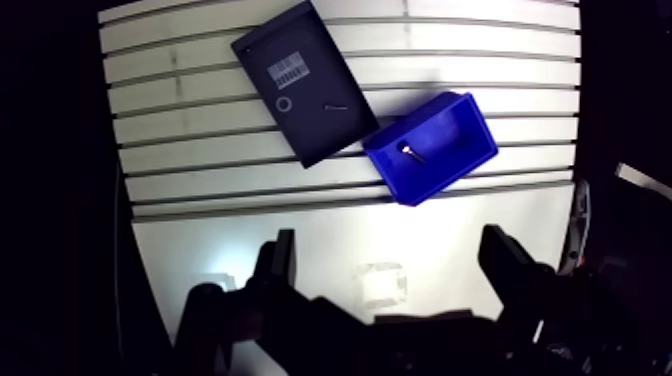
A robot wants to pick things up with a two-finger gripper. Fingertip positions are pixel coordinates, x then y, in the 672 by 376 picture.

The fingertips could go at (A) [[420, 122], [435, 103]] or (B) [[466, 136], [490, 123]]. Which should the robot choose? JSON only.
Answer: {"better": "B", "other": "too_narrow"}

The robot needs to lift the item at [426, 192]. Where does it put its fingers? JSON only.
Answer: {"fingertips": [[420, 103], [434, 121]]}

